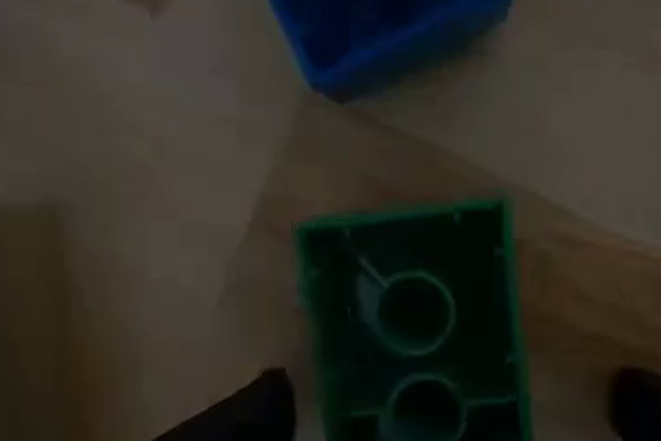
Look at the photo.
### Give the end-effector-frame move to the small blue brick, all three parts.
left: 1.5cm, up: 6.4cm, back: 0.8cm

